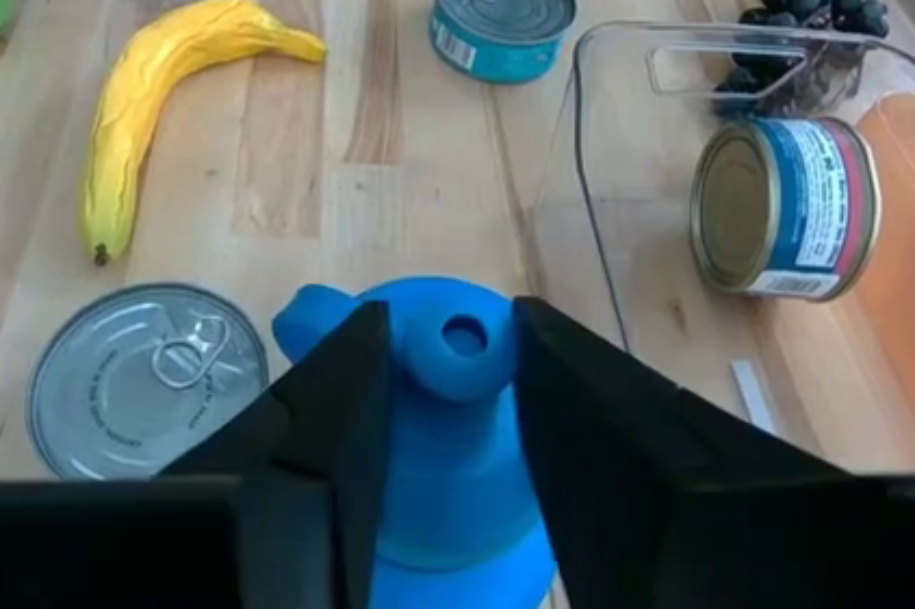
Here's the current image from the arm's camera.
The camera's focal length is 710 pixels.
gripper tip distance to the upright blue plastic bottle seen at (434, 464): 19 mm
